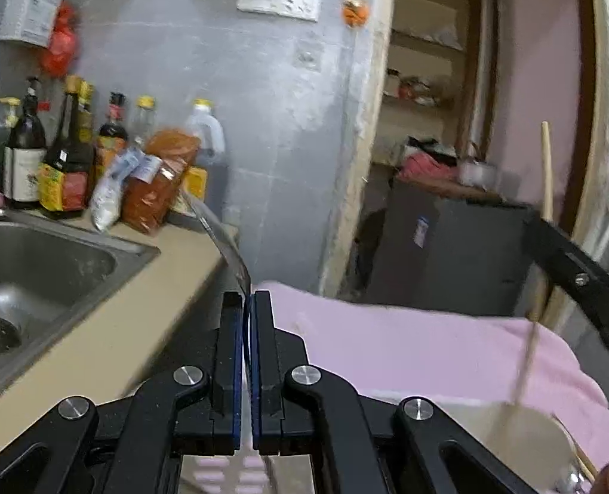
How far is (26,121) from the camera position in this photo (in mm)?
516

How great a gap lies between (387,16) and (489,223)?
793 millimetres

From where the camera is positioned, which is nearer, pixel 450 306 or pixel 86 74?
pixel 86 74

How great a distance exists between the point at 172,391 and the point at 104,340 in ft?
0.951

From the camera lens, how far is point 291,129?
72.6cm

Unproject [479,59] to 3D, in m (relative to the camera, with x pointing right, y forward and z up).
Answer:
(1.068, 1.760, 1.034)

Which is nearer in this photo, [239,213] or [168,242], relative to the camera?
[168,242]

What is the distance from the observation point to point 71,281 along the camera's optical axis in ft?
1.690

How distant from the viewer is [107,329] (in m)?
0.325

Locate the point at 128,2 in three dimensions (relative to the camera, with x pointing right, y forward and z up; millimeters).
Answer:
(-380, 623, 554)

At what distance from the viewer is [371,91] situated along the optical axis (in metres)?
0.711

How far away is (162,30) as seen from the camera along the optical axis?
0.649 metres

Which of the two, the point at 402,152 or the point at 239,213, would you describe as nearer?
the point at 239,213

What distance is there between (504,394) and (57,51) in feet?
3.232

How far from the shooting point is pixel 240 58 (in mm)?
676

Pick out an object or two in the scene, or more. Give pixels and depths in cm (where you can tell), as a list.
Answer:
- chopstick (547, 173)
- white holder (531, 428)
- pink cloth (388, 338): 43.6 cm
- metal spoon (217, 238)
- steel sink (0, 271): 48.0 cm

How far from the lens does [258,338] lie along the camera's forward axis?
0.101 m

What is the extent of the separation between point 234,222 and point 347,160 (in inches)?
10.88
